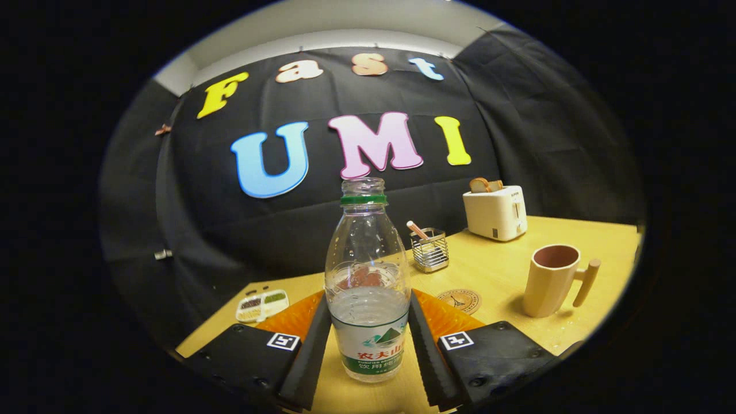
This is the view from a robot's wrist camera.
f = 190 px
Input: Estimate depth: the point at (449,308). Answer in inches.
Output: The point at (449,308) sits about 3.9 inches away.
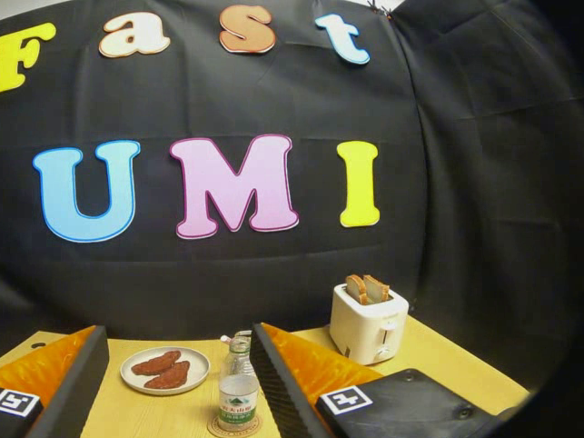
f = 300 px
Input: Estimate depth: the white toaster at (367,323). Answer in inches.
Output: The white toaster at (367,323) sits about 22.5 inches away.
